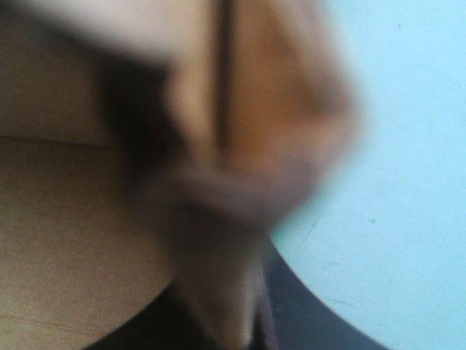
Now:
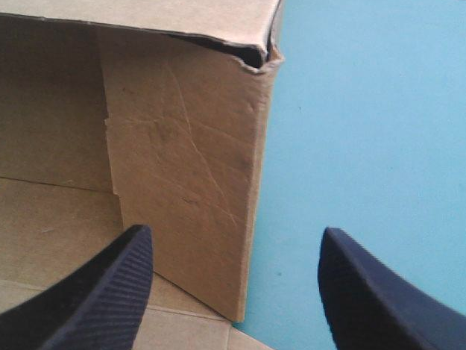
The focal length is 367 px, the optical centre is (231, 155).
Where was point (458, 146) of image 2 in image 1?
out of view
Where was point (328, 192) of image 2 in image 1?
[428, 126]
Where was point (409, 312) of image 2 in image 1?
on the gripper
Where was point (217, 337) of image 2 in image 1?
hidden
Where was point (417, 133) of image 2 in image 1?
out of view
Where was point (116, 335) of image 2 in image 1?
on the gripper
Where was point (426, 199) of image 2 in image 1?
out of view
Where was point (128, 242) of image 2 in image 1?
on the gripper
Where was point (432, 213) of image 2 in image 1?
out of view
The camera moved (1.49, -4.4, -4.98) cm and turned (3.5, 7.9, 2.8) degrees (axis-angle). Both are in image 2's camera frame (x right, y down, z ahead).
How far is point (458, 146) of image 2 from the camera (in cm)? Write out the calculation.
Match in image 1: out of view, so can't triangulate
Estimated depth ≈ 35.3 cm
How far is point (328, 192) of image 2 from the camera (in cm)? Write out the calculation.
Match in image 1: (428, 126)
Lens distortion: small
Corrected for the turn = (428, 126) rotated by (-3.5, -7.9, -2.8) degrees = (365, 142)
Parallax in y = 142 - 192 = -50 px
Pixels from centre = 142 - 155 = -13 px
Depth = (focal length × move down - pixels from centre × move ahead) / parallax = (367 × (-4.4) - (-13) × (-4.98)) / (-50) = (-1614.8 - 64.74) / (-50) = -1679.54 / (-50) = 33.6 cm
